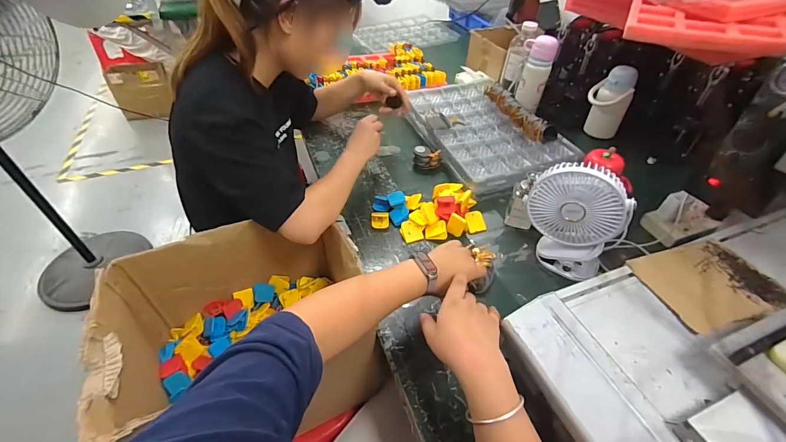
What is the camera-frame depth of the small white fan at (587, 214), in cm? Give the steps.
Edge pixels: (580, 162), (580, 281)
Real size parallel to the image plane ≈ 20.3 cm
Size in the image = 281 - 162 = 119 px
Focal length ≈ 360 px
Distance from the camera = focal length * real size / size in the image = 360 * 20.3 / 119 = 61.4 cm
